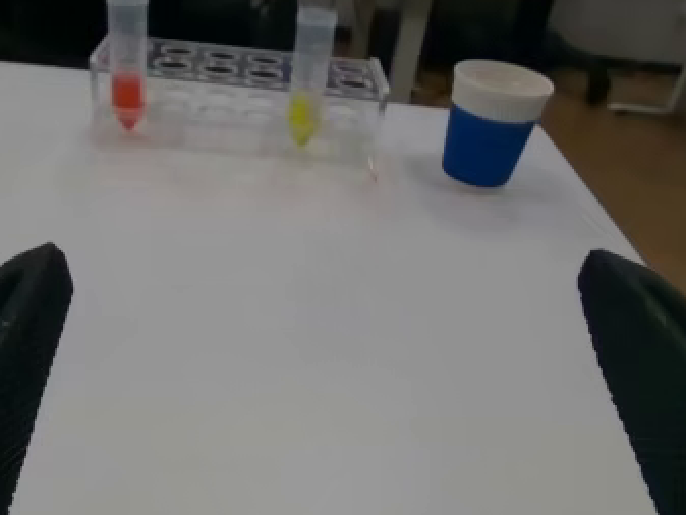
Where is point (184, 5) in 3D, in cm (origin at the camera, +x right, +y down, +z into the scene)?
(-28.9, -45.5, 119.7)

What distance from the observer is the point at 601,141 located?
278.2cm

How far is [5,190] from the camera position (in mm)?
470

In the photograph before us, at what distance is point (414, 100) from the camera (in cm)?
288.2

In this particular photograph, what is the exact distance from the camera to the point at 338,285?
0.438 metres

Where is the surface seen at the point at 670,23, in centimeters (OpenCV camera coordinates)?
(166.6, -119.2, 362.9)

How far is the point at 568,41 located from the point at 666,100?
58.4cm

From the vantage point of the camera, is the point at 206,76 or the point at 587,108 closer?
the point at 206,76

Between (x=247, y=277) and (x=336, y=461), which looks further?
(x=247, y=277)

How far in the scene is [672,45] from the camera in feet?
12.120

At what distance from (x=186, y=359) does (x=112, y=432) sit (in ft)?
0.207

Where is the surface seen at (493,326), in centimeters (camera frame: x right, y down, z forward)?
(9.4, 4.4, 42.7)

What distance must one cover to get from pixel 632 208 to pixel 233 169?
2.053 meters

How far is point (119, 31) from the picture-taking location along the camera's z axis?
1.662 ft

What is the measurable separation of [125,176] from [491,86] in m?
0.292

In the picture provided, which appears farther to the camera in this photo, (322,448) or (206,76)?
(206,76)

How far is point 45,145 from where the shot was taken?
0.537 meters

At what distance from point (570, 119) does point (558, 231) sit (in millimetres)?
2604

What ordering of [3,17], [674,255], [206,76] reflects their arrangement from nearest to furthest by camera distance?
[206,76]
[3,17]
[674,255]

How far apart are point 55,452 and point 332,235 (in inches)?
10.14

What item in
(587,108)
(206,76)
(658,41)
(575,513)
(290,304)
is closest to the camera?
(575,513)

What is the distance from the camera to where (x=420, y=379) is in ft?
1.230

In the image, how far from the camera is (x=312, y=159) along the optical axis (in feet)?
1.924
